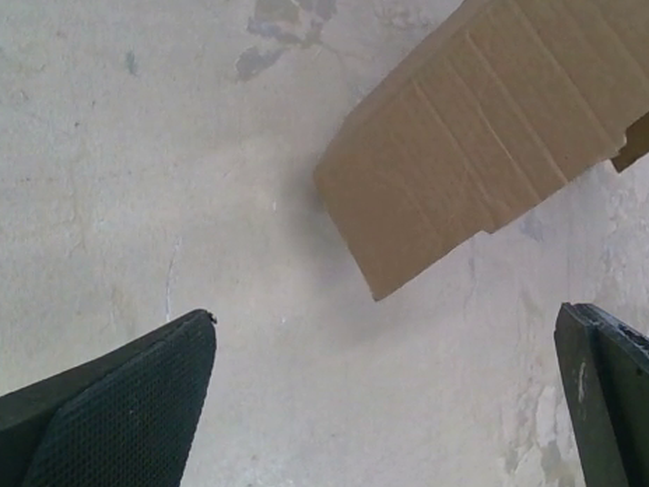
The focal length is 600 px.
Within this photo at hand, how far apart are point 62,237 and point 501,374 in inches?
10.85

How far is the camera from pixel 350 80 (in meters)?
0.359

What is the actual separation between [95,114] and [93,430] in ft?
0.658

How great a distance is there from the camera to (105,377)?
10.2 centimetres

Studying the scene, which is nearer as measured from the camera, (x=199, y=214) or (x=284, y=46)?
(x=199, y=214)

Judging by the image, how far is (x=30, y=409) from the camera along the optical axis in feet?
0.299

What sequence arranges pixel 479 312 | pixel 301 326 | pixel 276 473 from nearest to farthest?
pixel 276 473 → pixel 301 326 → pixel 479 312

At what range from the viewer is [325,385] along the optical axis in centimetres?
31.2

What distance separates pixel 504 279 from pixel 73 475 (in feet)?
1.182

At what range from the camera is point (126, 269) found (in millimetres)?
265

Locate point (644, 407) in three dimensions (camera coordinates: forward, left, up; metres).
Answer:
(0.090, -0.051, -0.026)

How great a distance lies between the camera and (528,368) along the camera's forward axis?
0.412 metres

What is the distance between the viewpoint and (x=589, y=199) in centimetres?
50.8

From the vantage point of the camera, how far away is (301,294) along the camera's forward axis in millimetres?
313

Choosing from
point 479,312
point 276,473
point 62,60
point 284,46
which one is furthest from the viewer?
point 479,312

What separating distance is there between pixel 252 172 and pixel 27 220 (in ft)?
0.330

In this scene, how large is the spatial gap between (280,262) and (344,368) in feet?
0.216

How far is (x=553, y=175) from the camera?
0.195 metres

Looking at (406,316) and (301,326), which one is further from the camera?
(406,316)

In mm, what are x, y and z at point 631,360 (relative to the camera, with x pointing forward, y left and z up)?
(98, -53, -20)

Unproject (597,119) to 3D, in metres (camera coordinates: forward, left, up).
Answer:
(0.177, -0.086, 0.039)

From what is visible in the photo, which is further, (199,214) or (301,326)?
(301,326)

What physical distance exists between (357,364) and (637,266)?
1.173 ft
